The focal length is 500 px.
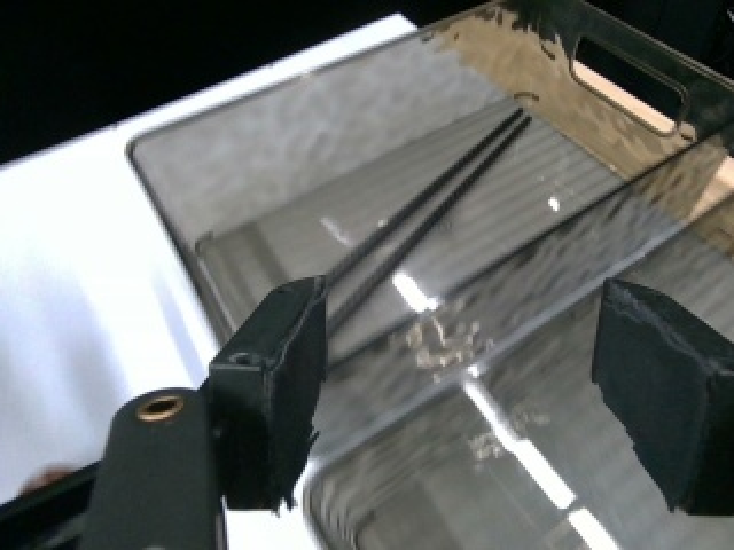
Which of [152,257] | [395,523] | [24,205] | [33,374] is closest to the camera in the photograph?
[395,523]

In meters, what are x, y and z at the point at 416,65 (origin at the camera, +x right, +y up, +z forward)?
(0.030, 0.125, 0.295)

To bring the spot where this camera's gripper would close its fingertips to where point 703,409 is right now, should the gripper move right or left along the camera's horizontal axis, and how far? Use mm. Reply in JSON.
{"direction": "right", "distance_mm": 27}

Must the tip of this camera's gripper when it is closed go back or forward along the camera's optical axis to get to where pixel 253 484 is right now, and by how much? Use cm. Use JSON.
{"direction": "back", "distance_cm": 3.9}

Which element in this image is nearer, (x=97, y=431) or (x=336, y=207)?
(x=97, y=431)

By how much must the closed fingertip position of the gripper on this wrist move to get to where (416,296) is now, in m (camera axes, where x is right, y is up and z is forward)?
(0.007, -0.005, 0.152)

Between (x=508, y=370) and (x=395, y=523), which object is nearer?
(x=508, y=370)

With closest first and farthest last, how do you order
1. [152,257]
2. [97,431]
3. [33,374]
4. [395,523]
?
[395,523], [97,431], [33,374], [152,257]

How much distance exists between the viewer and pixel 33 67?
0.38m

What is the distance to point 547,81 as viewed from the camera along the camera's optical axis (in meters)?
0.33

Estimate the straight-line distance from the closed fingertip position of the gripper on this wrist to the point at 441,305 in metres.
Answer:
0.06

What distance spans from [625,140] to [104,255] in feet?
1.06

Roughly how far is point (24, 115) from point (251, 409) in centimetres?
42.4

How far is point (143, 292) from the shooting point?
0.952 ft

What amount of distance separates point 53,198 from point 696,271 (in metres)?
0.40

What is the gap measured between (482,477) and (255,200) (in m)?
0.20

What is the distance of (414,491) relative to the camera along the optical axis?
0.21 meters

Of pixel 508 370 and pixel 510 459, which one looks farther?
pixel 510 459

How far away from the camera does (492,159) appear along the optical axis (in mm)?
315

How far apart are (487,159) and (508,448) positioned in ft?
0.60

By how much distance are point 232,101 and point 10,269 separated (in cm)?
17.5

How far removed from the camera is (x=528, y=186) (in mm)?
299

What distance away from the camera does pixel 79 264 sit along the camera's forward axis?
0.31m

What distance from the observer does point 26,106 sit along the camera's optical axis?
15.37 inches

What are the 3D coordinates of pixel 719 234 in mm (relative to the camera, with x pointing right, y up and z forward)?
(162, 18, 214)

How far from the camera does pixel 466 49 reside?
0.31 metres

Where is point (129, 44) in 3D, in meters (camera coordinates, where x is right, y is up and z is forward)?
(-0.182, 0.178, 0.400)
